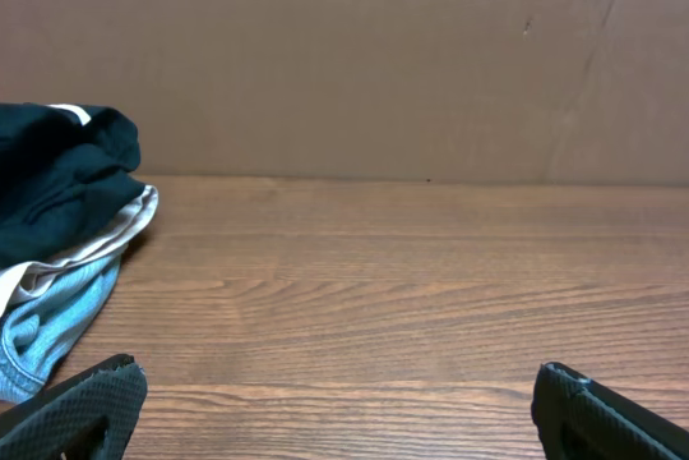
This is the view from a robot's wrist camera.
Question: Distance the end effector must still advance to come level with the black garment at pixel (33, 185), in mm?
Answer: Only counting the approach direction, the black garment at pixel (33, 185) is forward of the fingertip plane by 223 mm.

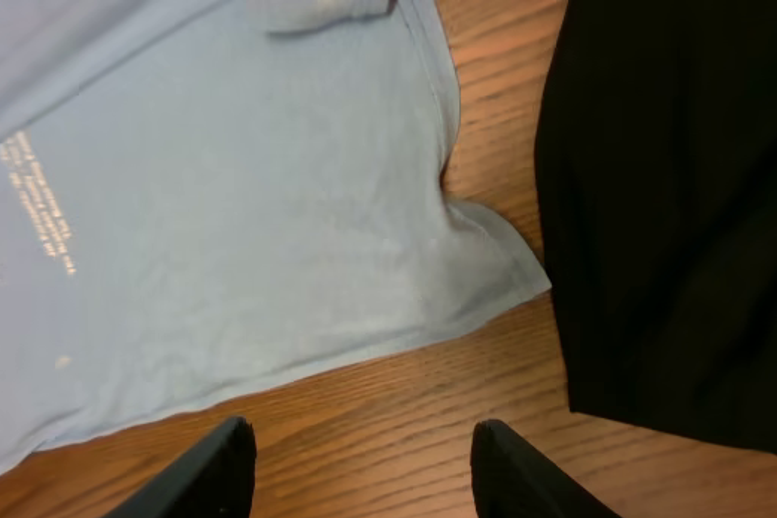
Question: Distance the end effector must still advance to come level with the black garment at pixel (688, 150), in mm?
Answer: Only counting the approach direction, the black garment at pixel (688, 150) is forward of the fingertip plane by 140 mm.

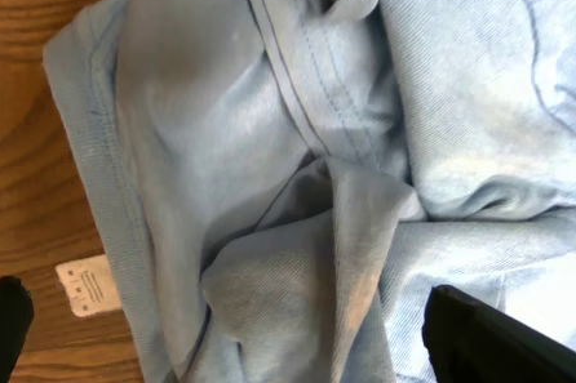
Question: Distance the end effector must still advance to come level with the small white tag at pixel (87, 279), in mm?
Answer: Only counting the approach direction, the small white tag at pixel (87, 279) is forward of the fingertip plane by 65 mm.

